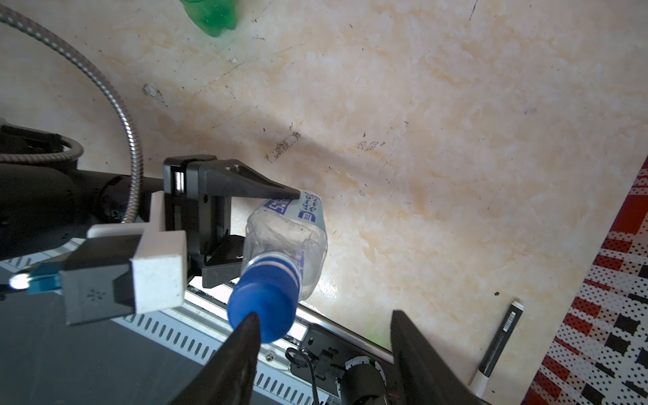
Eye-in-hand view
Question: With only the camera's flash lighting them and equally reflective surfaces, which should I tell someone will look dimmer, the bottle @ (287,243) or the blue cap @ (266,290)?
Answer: the bottle

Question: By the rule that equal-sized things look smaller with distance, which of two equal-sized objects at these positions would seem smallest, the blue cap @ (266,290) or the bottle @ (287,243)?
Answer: the bottle

